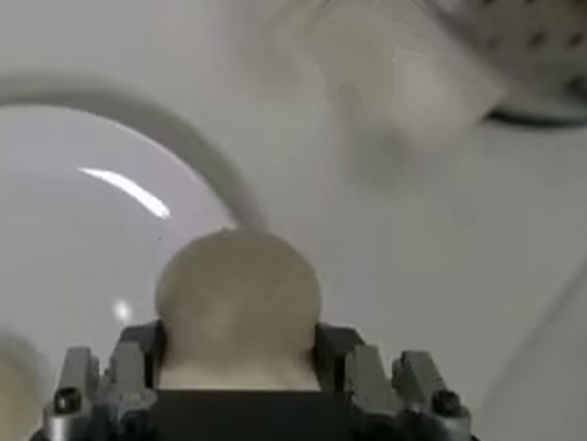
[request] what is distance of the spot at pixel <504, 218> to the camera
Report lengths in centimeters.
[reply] 47.7 centimeters
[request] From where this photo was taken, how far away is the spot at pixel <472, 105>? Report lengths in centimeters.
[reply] 23.2 centimeters
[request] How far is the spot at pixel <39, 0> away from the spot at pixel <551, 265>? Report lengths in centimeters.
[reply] 44.0 centimeters
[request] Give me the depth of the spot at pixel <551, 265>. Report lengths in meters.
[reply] 0.497 meters
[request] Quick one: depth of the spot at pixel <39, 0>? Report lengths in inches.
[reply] 13.9 inches
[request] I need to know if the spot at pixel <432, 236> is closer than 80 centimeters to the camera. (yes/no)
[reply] yes
